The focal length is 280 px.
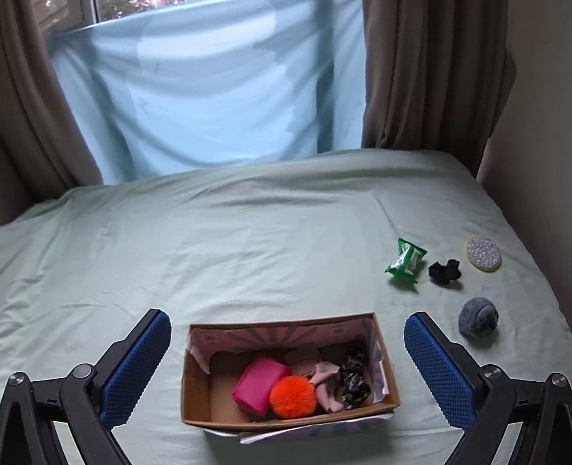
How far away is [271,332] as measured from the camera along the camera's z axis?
1.345 ft

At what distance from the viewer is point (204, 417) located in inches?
13.60

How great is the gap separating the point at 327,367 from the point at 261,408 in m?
0.125

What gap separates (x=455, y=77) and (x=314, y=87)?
1.697 ft

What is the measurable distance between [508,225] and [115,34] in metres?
1.463

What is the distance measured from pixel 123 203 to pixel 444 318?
38.00 inches

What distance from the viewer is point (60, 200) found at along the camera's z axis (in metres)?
0.824

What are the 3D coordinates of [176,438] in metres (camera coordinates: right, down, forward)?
(-0.181, 0.337, 0.336)

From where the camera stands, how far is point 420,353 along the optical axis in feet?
0.312

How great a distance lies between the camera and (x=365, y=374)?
0.412 m

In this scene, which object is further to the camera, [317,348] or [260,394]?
[317,348]

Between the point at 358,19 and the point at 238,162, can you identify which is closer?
the point at 358,19

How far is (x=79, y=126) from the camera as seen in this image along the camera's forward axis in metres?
0.838

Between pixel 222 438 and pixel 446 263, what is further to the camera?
pixel 446 263

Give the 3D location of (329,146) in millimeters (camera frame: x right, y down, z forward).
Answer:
(172, -340, 1049)

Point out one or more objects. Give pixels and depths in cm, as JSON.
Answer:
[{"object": "grey-blue fluffy ball", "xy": [477, 316], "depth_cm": 41.0}, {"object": "black patterned scrunchie", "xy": [352, 379], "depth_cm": 37.9}, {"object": "pink pouch", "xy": [258, 383], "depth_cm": 38.8}, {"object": "orange pom-pom", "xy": [291, 396], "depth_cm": 35.6}, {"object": "bed", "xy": [243, 237], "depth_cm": 67.7}, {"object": "cardboard box", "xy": [193, 386], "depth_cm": 35.5}]

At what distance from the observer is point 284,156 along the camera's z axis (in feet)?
3.462

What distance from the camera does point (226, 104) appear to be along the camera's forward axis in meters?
0.894
